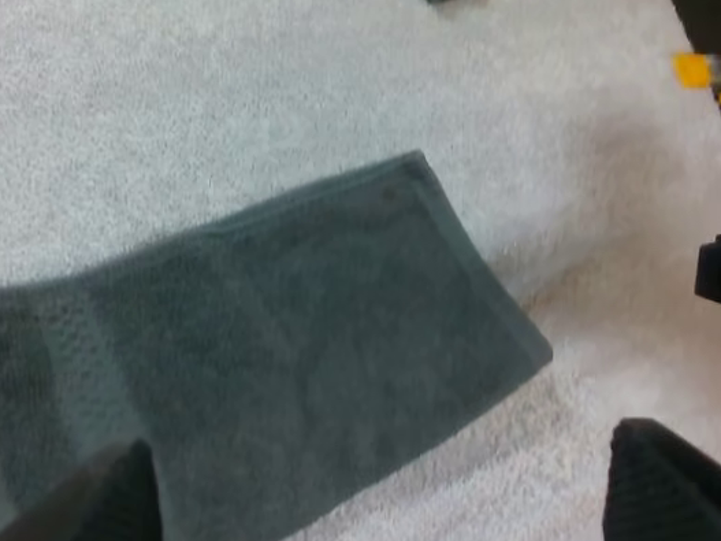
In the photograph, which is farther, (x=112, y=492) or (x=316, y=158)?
(x=316, y=158)

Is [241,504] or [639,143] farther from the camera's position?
[639,143]

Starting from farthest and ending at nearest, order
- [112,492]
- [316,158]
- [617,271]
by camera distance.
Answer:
1. [617,271]
2. [316,158]
3. [112,492]

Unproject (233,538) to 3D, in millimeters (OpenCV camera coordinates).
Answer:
(-54, 115, 356)

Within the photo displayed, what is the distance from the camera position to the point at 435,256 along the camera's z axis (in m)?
0.461

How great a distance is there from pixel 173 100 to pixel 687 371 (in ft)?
1.195

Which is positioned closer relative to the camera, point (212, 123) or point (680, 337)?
point (212, 123)

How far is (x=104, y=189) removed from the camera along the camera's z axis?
374mm

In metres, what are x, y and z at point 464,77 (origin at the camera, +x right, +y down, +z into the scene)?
(0.064, -0.119, 0.518)

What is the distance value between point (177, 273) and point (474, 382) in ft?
0.563

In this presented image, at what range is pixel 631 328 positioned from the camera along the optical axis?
52.9cm

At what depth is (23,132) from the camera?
36.2cm

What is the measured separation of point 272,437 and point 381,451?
0.058 m

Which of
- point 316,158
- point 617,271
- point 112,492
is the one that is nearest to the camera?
point 112,492

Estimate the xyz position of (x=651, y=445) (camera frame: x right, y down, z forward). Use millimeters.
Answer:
(32, 19, 92)

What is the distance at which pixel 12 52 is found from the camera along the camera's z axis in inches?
14.59

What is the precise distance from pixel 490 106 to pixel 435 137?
0.181ft

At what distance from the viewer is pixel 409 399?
1.392 ft

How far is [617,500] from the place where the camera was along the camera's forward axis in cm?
9.9

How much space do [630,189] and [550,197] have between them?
0.254ft

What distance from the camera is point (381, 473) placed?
40.2 cm

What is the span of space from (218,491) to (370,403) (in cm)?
8.9

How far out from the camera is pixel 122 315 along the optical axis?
0.360 metres
